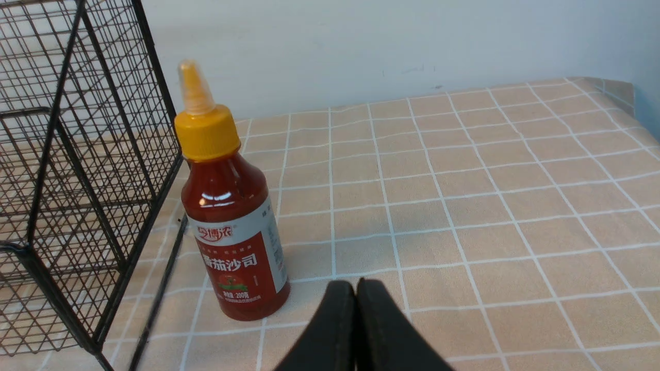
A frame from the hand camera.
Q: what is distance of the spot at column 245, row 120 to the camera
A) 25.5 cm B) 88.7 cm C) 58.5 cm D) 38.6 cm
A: C
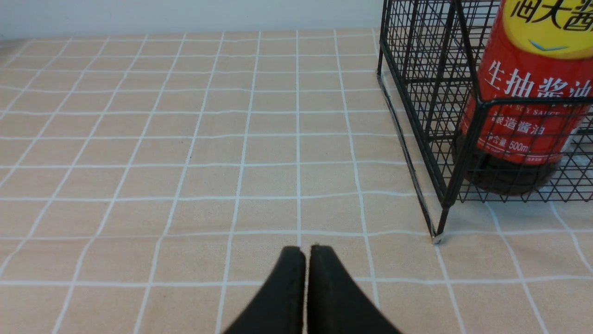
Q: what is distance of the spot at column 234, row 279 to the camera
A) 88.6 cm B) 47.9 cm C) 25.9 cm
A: C
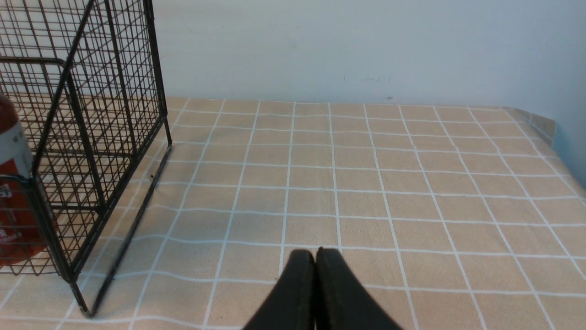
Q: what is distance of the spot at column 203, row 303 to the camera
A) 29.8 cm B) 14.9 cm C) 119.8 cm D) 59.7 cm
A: A
